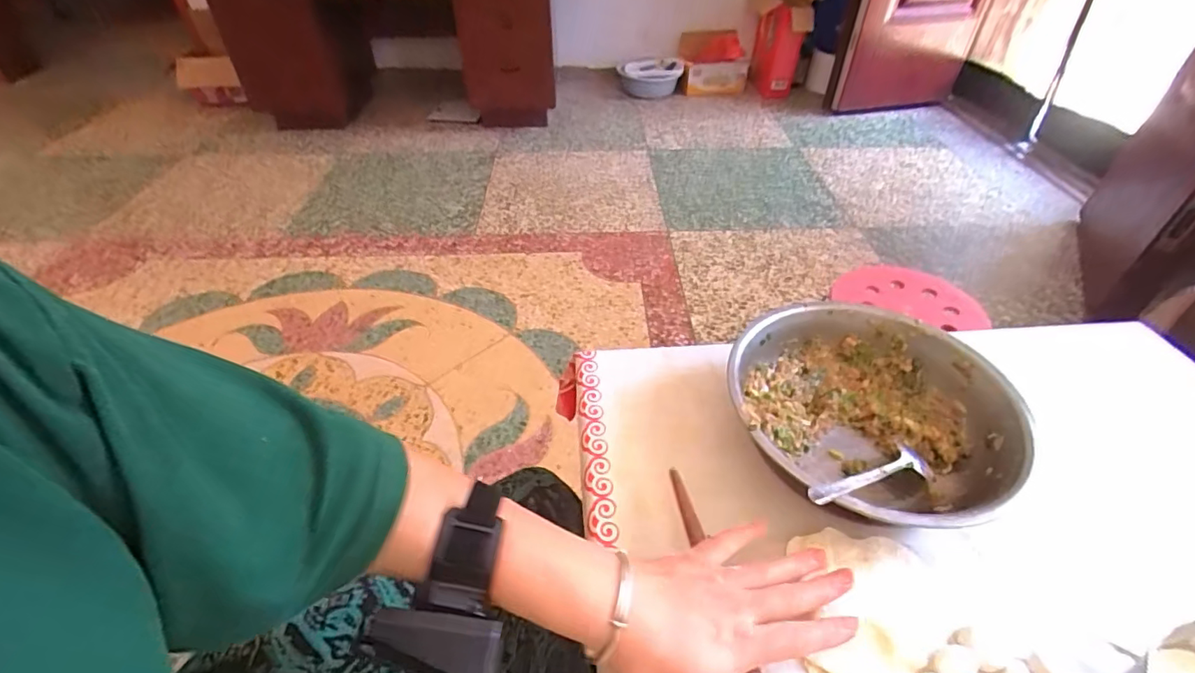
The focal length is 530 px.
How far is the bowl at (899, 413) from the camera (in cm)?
48.8
